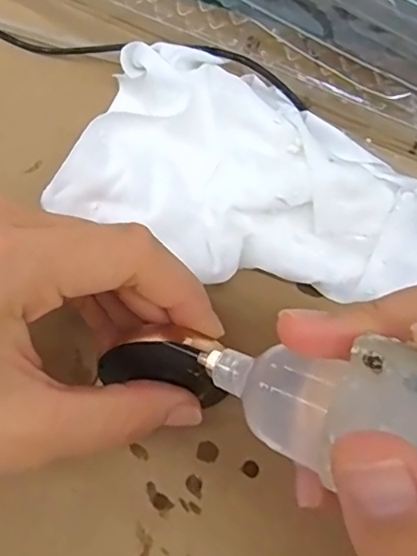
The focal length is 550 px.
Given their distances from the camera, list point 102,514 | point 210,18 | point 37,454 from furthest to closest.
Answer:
1. point 210,18
2. point 102,514
3. point 37,454

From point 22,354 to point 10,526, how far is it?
9.2 cm

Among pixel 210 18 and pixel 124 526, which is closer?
pixel 124 526

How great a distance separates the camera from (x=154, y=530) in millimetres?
213

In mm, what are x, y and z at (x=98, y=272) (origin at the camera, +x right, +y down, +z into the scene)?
(-29, -2, 144)

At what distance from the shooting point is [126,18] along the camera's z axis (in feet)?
0.76

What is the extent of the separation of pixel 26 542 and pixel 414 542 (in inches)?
5.81

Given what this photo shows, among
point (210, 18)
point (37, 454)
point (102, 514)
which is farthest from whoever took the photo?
point (210, 18)

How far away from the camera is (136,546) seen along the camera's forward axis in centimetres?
21.1

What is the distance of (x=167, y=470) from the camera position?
21.5 cm

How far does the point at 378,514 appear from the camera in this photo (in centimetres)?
11.2

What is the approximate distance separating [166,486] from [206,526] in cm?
1.9

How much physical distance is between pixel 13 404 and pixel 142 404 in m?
0.04

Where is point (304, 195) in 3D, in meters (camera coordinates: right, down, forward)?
(0.035, -0.031, 0.209)

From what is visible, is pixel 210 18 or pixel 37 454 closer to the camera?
pixel 37 454

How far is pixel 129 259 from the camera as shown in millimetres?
148

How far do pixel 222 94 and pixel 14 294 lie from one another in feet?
0.39

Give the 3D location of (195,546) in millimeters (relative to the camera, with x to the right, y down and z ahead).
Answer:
(-6, 91, 213)

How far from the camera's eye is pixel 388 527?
11.2cm

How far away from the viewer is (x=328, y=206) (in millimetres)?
212

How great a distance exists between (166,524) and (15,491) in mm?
55

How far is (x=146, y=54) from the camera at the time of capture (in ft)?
0.66
